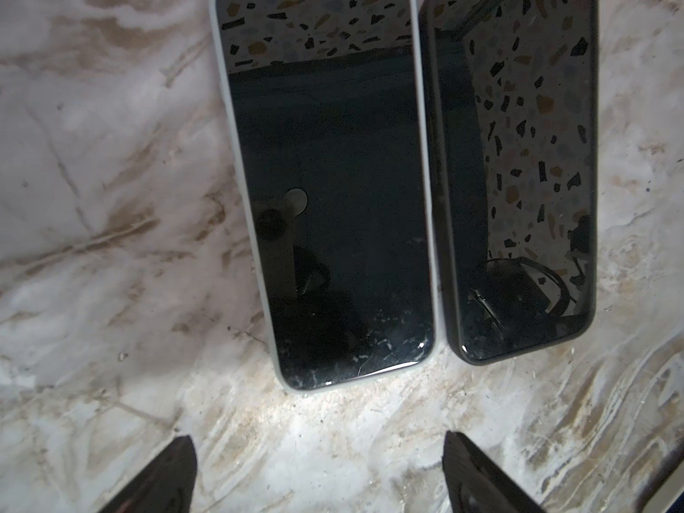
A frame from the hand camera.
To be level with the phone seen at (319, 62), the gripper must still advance 2.8 in.
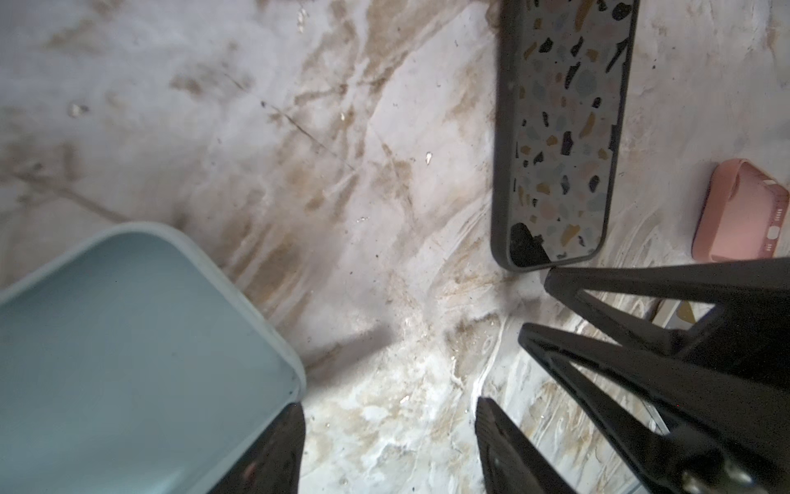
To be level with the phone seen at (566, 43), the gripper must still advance 3.2 in.
